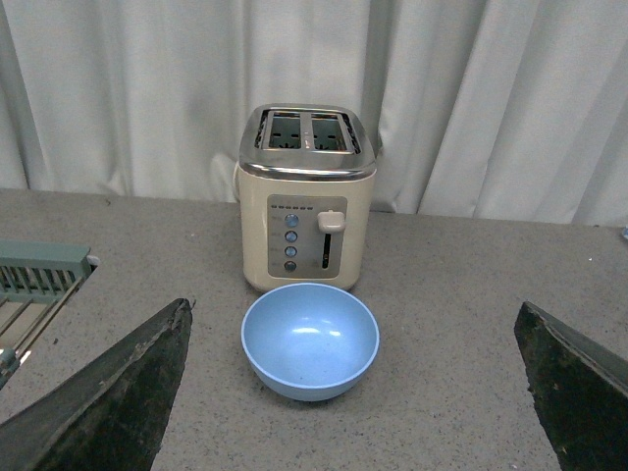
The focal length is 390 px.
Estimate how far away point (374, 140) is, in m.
0.651
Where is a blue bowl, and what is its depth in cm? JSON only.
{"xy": [310, 336], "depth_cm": 44.4}
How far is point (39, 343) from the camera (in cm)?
42.4
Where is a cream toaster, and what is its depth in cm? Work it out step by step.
Position in the image: (306, 162)
Endpoints: (239, 197), (370, 197)
Apparent size = 370 - 239 = 131 px
Actual size ≈ 14.4 cm
Depth = focal length · actual size / apparent size = 390 · 14.4 / 131 = 42.9 cm
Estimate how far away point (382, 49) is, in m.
0.587
